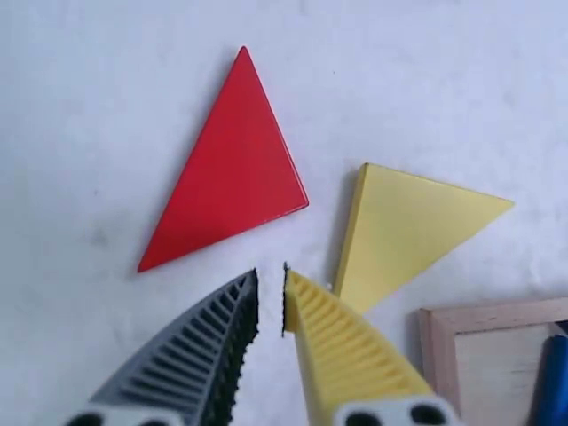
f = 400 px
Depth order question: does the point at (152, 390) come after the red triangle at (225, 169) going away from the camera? No.
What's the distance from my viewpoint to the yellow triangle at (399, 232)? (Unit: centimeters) 15.5
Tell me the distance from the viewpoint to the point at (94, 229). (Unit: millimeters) 146
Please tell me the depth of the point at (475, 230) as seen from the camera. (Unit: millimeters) 161
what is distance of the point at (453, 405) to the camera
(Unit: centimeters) 15.6
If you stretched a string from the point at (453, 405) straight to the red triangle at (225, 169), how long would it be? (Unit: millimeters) 126
